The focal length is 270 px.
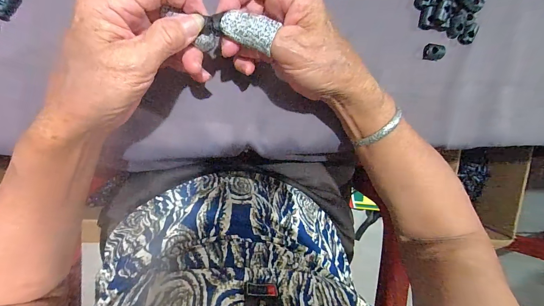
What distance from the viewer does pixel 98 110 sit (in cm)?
17.3

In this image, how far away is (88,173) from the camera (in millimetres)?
226

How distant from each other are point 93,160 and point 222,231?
13.6 centimetres

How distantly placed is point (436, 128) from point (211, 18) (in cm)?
27.3

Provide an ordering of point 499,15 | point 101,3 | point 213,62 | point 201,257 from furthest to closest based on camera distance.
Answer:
point 499,15 → point 213,62 → point 201,257 → point 101,3

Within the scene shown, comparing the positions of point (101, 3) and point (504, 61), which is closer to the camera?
point (101, 3)

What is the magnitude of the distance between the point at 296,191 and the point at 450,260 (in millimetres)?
181

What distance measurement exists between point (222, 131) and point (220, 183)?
76 millimetres

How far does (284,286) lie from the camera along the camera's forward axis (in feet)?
0.750

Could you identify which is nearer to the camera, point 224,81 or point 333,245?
point 224,81

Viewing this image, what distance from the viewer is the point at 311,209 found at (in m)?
0.348

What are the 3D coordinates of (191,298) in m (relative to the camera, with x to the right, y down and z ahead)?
(-0.060, 0.107, 0.198)

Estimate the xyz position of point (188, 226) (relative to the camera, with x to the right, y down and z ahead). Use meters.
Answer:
(-0.088, 0.077, 0.282)

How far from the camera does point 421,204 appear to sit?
27.4 centimetres

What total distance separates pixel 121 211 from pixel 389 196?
1.055 ft

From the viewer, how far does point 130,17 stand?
0.572 ft

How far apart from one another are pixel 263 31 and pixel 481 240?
0.293 m

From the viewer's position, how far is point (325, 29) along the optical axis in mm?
195

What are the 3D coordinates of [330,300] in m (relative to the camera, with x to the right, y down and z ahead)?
(0.049, 0.124, 0.225)

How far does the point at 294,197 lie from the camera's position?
0.342 metres

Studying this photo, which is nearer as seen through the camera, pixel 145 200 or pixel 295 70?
pixel 295 70

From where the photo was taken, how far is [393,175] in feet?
0.882

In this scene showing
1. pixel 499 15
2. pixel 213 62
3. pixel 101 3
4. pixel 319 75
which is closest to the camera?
pixel 101 3
